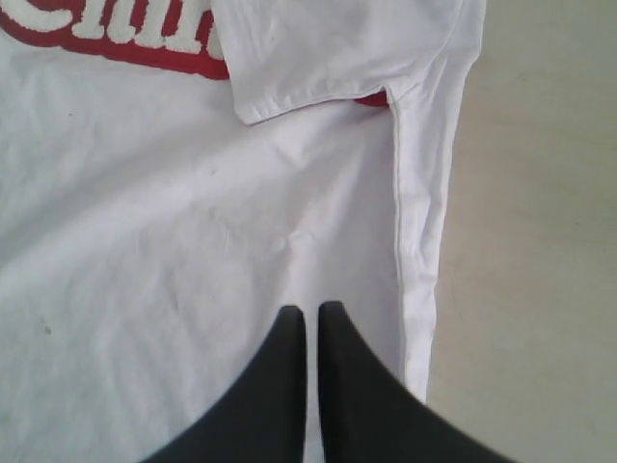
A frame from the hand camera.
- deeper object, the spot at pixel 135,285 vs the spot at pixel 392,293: spot at pixel 135,285
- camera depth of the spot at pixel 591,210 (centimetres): 25
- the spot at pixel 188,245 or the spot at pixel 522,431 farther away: spot at pixel 188,245
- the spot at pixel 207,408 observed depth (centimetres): 28
